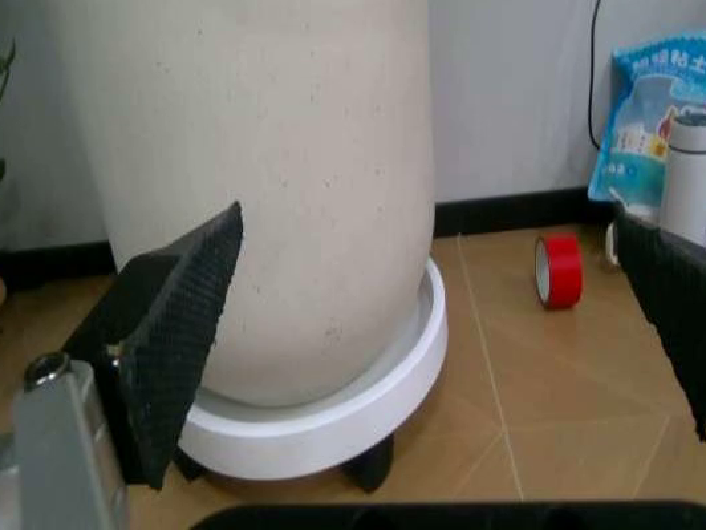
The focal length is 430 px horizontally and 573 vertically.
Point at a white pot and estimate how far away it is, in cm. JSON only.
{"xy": [242, 32], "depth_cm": 34.1}
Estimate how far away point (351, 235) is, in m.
0.417
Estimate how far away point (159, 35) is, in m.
0.340
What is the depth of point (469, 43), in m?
0.860
